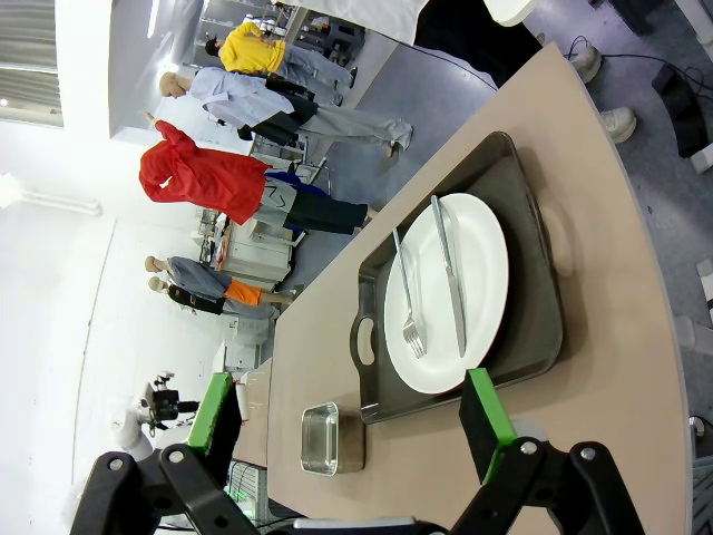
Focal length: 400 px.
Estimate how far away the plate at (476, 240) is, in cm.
50.0
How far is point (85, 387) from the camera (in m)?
3.94
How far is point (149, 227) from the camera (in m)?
5.20
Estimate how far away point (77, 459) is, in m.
3.54
